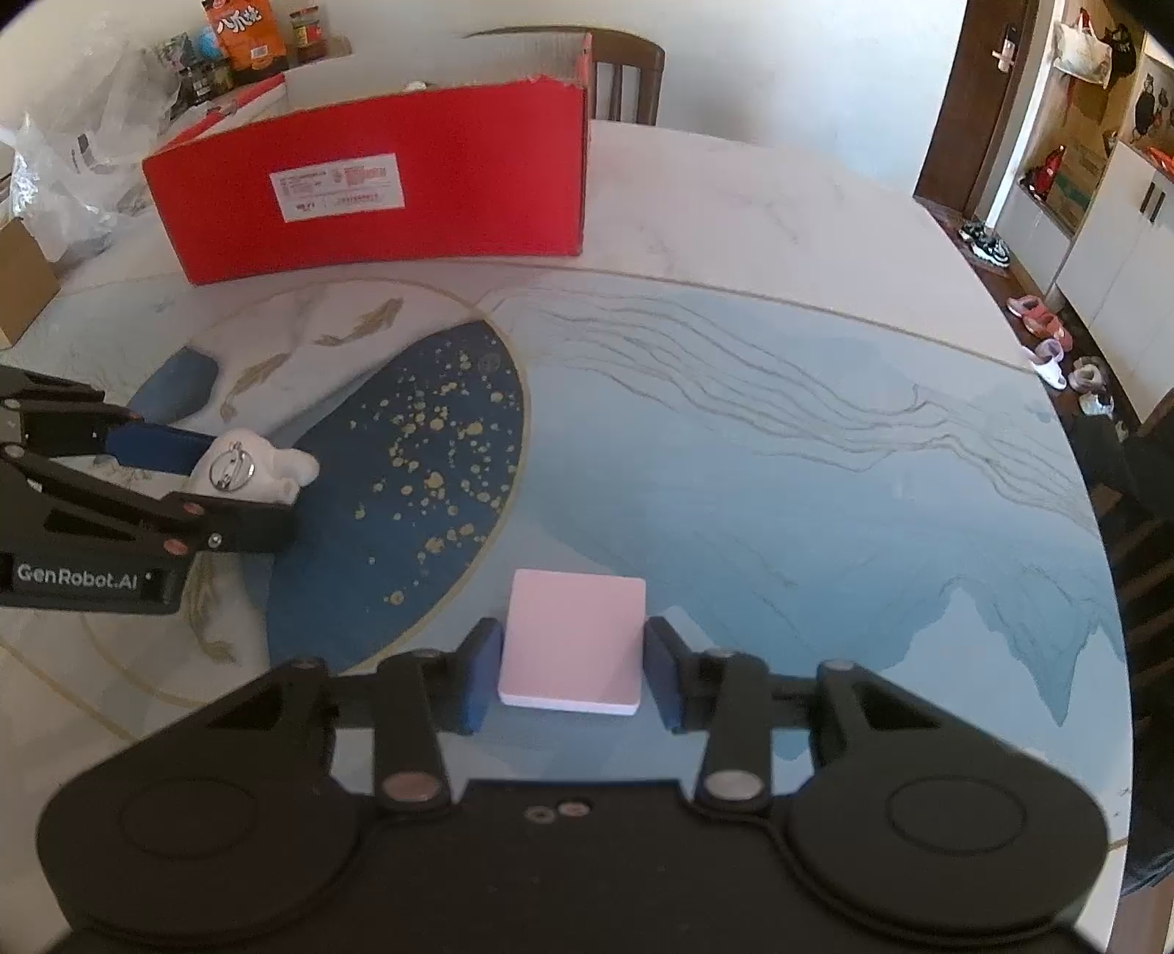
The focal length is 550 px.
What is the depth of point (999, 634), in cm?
17.2
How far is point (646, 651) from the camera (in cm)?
14.2
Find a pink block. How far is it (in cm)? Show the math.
Position in the image: (572, 654)
Edge pixels: (567, 709), (579, 574)
Size in the image = sqrt((579 - 567)**2 + (709 - 574)**2) = 136 px
Actual size ~ 3.9 cm
Depth = focal length * actual size / size in the image = 550 * 3.9 / 136 = 15.8 cm
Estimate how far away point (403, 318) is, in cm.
26.8
